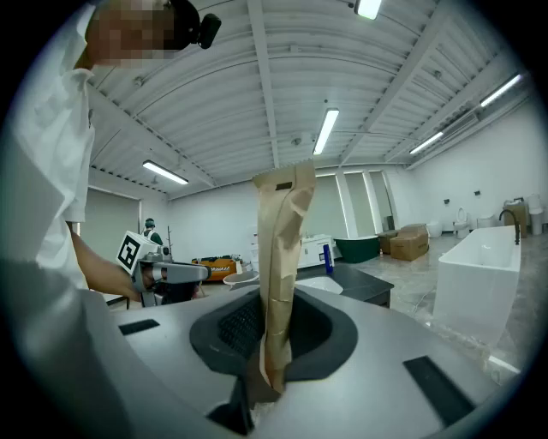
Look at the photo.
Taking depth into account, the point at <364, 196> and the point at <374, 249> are 1.77 m apart.
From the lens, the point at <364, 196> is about 3.69 m away.
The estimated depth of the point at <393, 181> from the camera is 3.48 m.
